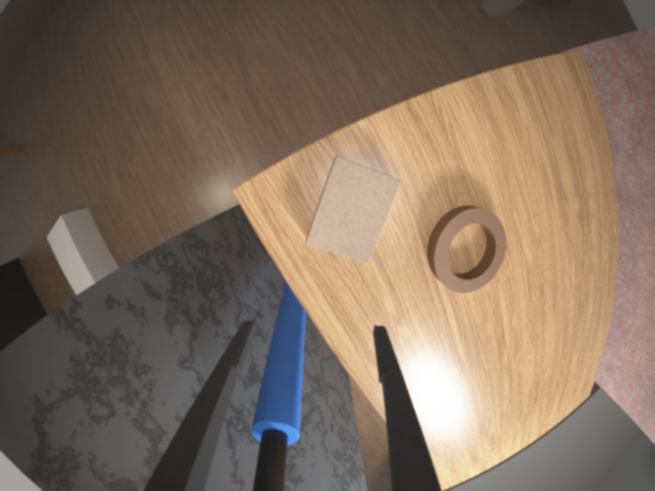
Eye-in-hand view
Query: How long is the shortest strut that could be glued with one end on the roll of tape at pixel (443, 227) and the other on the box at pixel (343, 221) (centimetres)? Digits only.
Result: 7.2
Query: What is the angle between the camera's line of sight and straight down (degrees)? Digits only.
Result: 16
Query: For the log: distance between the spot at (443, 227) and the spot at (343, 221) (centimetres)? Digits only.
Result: 12.2
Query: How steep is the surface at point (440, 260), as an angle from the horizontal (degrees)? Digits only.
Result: 0
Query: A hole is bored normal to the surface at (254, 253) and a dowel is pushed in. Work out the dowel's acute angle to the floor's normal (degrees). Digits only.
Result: 90
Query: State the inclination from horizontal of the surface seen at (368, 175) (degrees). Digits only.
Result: 0
